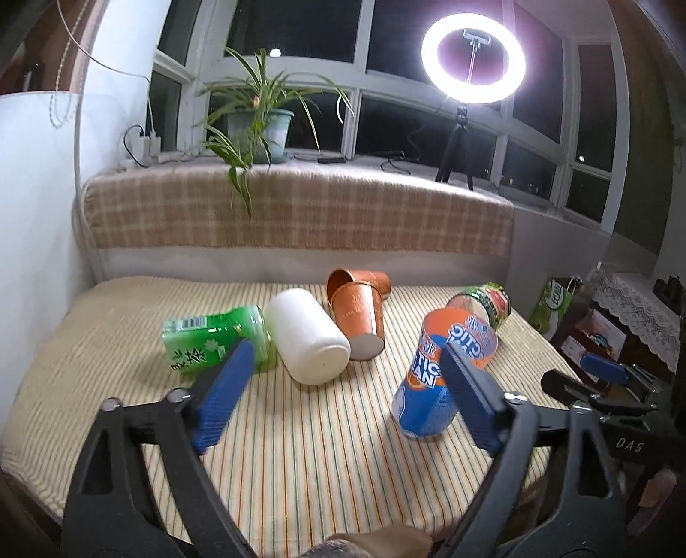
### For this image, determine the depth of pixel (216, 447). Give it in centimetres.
17.3 centimetres

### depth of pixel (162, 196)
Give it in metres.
0.342 metres

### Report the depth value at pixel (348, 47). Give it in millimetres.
868 millimetres

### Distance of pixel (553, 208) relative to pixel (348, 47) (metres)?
1.816 metres

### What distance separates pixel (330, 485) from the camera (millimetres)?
162 millimetres

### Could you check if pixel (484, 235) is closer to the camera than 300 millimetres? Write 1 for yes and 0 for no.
0

